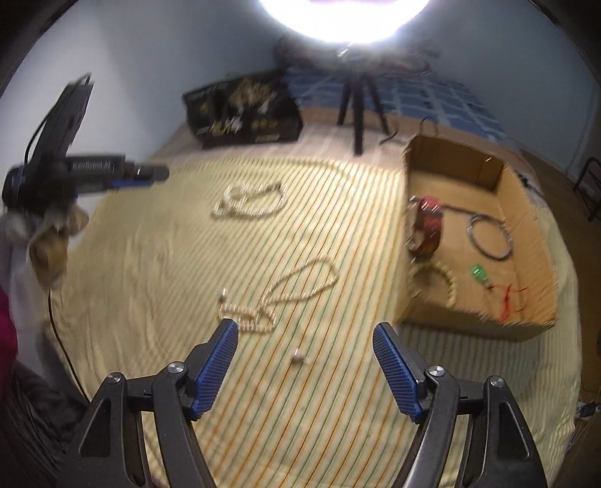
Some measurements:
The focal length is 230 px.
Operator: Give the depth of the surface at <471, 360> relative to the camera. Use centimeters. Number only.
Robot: 16.1
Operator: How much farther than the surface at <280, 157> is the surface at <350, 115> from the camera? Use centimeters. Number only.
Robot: 8.6
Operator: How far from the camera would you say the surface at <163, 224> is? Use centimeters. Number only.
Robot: 32.3
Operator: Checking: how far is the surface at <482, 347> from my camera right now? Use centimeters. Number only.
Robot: 16.4
